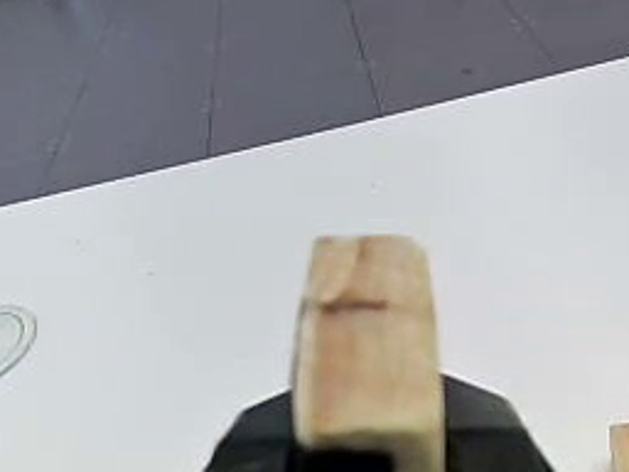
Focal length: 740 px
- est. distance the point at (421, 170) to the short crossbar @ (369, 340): 33.3 cm.
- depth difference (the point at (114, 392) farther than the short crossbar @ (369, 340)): 25.7 cm.
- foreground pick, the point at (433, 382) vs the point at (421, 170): The point at (433, 382).
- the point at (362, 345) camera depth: 6.9 cm.
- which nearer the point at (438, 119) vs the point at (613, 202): The point at (613, 202).
